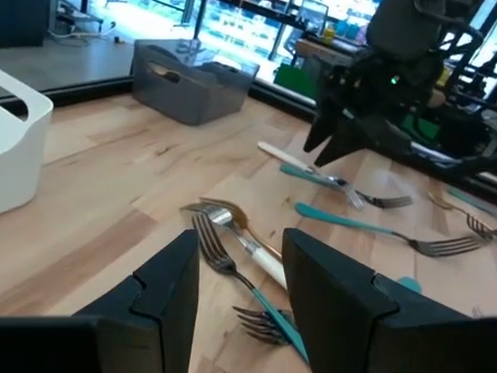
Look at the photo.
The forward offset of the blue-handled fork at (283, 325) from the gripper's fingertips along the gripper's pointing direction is 4 inches.
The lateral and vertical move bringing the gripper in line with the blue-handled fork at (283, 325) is 2 inches to the right and 5 inches down.
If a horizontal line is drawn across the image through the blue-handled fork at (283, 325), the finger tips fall above it.
